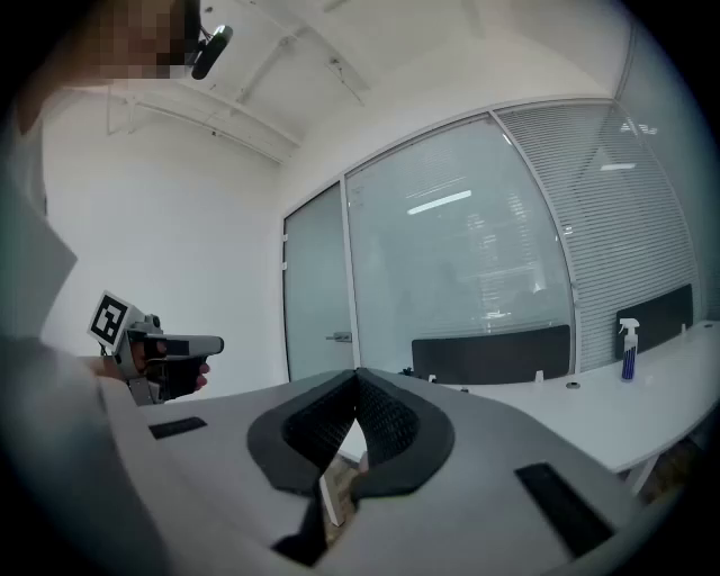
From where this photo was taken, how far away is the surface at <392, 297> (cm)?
103.2 cm
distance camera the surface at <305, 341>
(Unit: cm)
150.1 cm
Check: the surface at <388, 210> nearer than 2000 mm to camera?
yes
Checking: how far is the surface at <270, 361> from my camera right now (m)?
1.660 m
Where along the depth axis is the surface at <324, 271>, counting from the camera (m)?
1.418 m
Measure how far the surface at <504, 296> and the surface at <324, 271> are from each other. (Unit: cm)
125.4 cm
